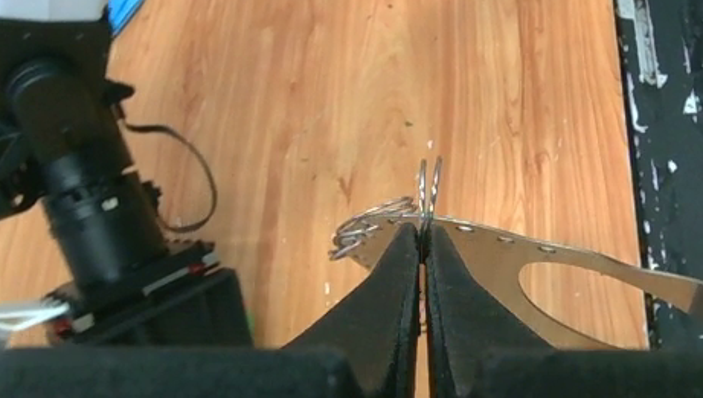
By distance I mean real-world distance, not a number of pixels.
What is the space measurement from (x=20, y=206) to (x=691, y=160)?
0.395 metres

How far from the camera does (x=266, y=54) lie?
577 mm

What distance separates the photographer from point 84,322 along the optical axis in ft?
1.230

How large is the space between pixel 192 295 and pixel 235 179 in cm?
15.4

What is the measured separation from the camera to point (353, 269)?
0.470 metres

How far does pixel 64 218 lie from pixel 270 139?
0.191m

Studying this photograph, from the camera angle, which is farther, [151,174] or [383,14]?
[151,174]

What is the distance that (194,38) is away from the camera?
625mm

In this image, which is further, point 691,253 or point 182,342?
point 182,342

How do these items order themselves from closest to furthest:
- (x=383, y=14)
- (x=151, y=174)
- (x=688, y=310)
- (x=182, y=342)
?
(x=688, y=310)
(x=182, y=342)
(x=383, y=14)
(x=151, y=174)

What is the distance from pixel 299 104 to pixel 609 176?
25.4 cm

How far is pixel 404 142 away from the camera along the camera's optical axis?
0.485 m

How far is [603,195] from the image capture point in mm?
407

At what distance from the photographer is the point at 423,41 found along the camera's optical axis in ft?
1.668

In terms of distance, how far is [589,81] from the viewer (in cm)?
43.6

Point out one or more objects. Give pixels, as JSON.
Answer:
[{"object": "keyring", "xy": [667, 295]}]

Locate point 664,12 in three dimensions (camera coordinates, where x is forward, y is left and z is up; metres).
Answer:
(0.428, -0.217, 0.129)

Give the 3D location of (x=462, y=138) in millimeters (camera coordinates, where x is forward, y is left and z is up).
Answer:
(465, -80, 44)
